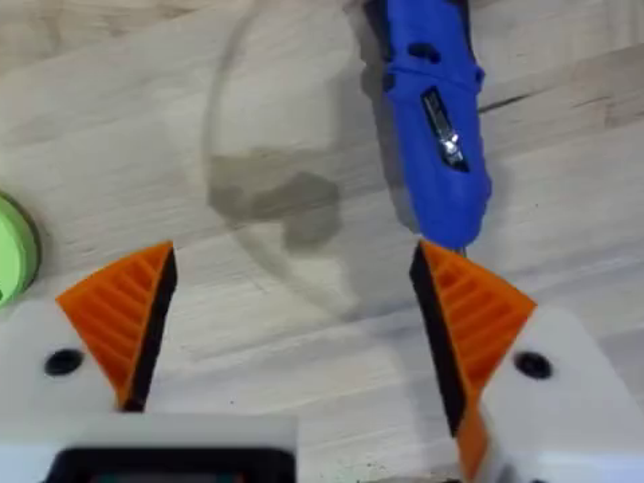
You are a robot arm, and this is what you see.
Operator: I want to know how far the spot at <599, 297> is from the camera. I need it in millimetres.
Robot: 356mm
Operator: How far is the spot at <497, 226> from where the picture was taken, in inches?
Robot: 13in
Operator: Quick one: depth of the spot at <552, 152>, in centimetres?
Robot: 32cm
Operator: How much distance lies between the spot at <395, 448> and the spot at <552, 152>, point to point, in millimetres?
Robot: 246mm
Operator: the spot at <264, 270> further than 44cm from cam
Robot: no
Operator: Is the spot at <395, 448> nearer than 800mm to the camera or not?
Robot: yes
